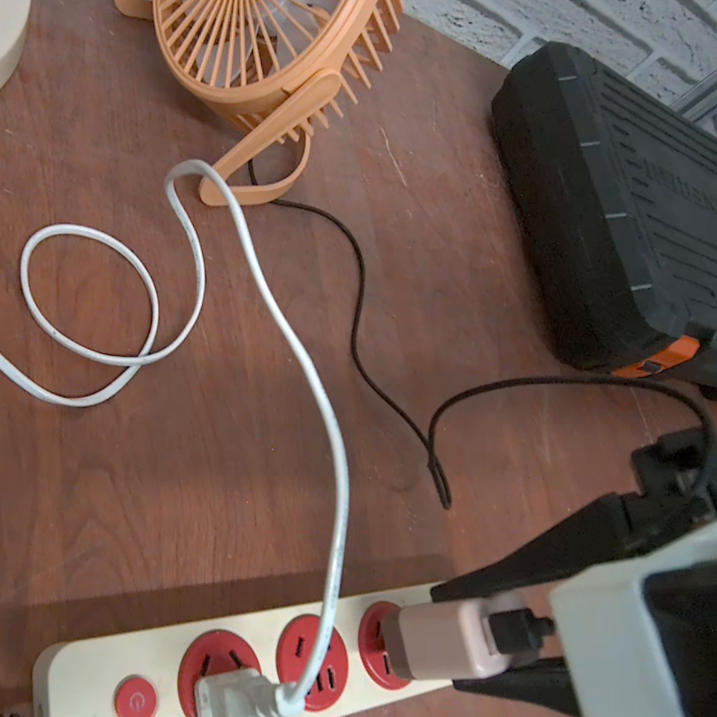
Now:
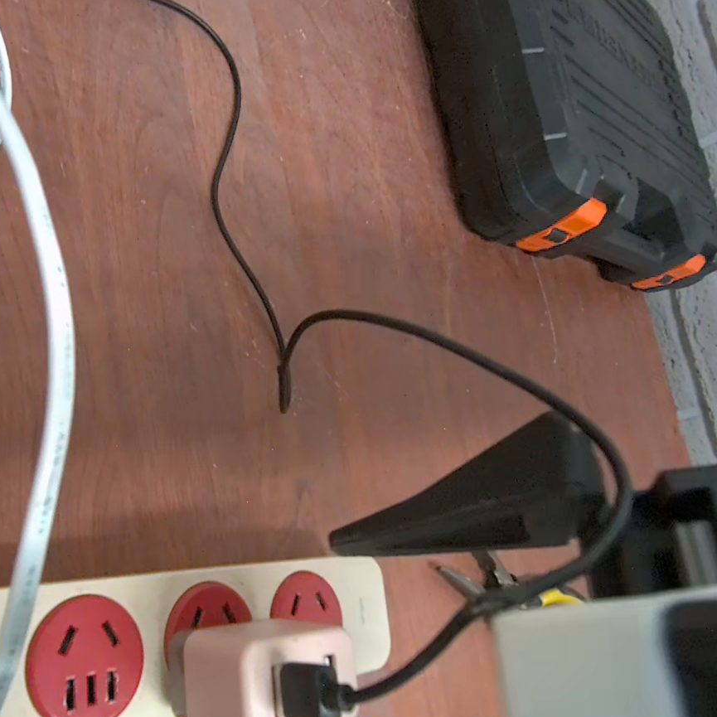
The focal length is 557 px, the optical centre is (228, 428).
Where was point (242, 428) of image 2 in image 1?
[366, 541]
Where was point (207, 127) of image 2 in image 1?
[336, 297]
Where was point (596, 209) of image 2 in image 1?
[689, 344]
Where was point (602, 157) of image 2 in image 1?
[690, 300]
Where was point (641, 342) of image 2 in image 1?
out of view
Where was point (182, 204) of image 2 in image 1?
[318, 359]
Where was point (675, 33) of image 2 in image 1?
out of view
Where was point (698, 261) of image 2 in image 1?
out of view
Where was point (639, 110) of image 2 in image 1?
out of view
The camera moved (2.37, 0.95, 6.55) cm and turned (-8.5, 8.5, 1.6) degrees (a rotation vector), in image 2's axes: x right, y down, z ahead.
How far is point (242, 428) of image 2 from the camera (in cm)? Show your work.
In image 1: (366, 541)
Lens distortion: small, but non-square pixels can throw off triangulation
Estimated depth ≈ 24.9 cm
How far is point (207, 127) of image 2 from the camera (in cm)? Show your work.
In image 1: (336, 297)
Lens distortion: small, but non-square pixels can throw off triangulation
Estimated depth ≈ 27.6 cm
